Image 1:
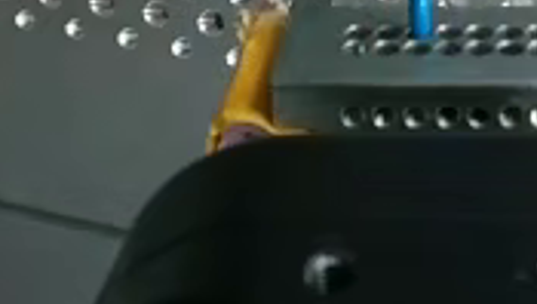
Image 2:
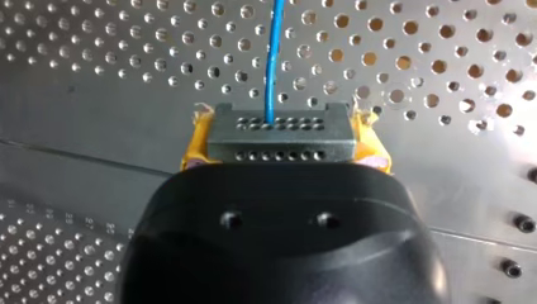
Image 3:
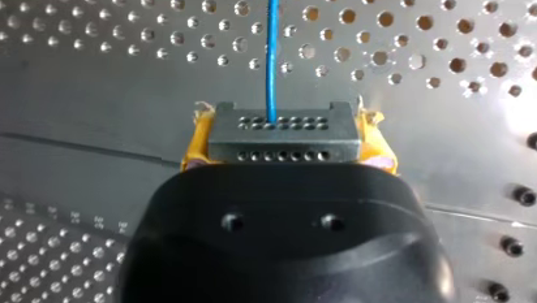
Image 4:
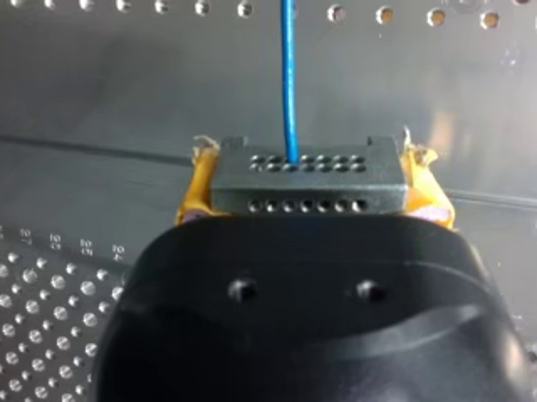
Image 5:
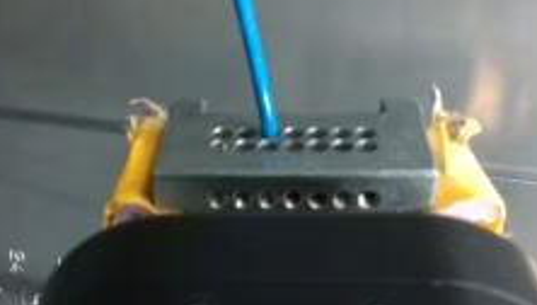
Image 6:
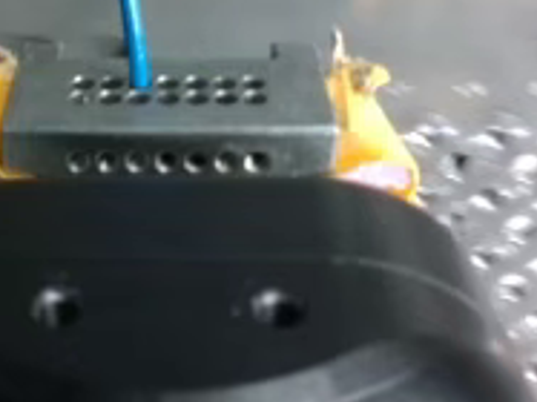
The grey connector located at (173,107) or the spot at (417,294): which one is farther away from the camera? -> the grey connector located at (173,107)
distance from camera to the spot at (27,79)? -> 126 mm
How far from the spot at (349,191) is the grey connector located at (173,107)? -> 36 mm
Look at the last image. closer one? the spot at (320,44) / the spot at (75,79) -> the spot at (75,79)
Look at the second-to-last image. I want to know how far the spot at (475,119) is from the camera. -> 210 mm
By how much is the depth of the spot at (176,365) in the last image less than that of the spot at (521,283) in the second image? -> 167 mm
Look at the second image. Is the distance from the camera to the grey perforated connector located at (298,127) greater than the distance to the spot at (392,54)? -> no
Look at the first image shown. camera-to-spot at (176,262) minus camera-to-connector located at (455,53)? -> -40 mm
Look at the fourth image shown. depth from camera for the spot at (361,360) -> 66 mm
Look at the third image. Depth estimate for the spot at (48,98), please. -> 273 mm
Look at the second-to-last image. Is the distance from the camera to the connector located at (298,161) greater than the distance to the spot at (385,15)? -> no
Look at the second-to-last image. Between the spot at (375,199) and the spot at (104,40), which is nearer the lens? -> the spot at (375,199)
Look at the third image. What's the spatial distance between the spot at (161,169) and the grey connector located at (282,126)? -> 159 mm
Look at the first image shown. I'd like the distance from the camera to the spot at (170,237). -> 87 mm
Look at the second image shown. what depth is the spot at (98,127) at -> 293 mm
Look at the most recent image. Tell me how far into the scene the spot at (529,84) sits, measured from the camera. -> 267 mm
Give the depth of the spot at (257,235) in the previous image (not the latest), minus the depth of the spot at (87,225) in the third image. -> -200 mm
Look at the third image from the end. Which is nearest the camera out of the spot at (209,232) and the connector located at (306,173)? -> the spot at (209,232)
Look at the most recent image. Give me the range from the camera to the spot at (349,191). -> 94 mm
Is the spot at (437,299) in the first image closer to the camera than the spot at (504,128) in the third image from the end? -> yes
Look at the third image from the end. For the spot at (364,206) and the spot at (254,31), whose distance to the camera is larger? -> the spot at (254,31)
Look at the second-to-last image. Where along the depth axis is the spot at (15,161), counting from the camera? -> 259 mm
